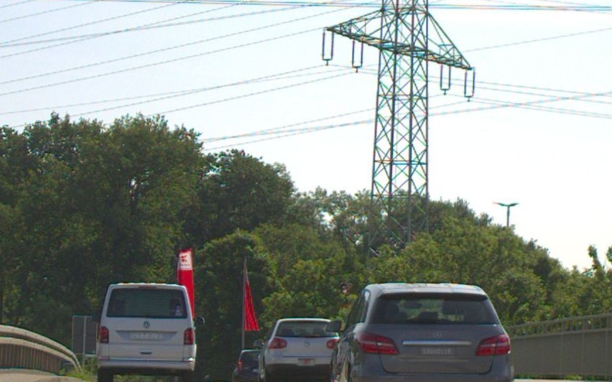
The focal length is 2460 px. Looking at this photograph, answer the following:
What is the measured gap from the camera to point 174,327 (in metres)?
45.4

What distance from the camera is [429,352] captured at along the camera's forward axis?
25.4 meters

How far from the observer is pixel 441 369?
25.5 meters

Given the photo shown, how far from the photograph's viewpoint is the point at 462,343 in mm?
25460
